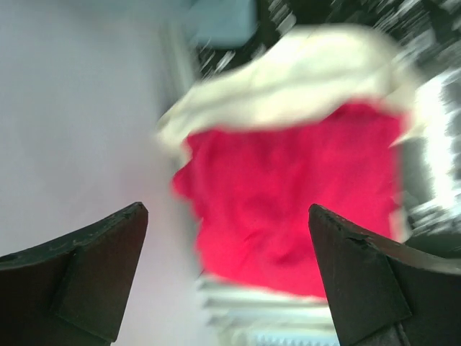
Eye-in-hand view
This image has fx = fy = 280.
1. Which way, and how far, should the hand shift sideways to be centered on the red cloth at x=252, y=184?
Estimate: 23 mm to the right.
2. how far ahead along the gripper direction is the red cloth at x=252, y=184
98 mm in the pointing direction.
